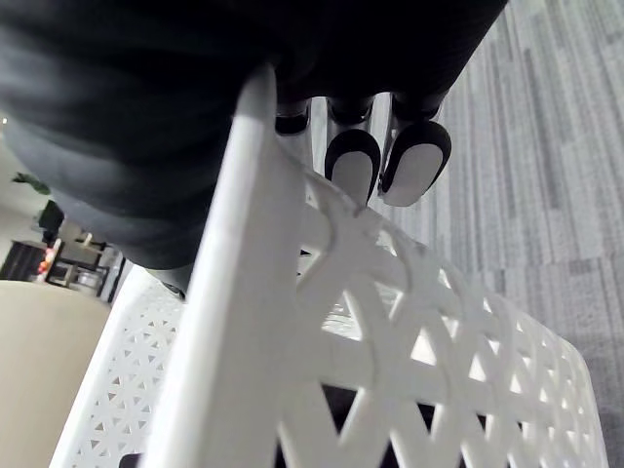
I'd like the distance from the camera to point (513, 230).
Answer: 58 cm
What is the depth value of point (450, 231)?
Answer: 67 cm
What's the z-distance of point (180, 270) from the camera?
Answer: 8 cm
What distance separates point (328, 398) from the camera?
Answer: 6 cm
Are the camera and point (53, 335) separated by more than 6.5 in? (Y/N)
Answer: Y
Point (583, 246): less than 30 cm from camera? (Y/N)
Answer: N
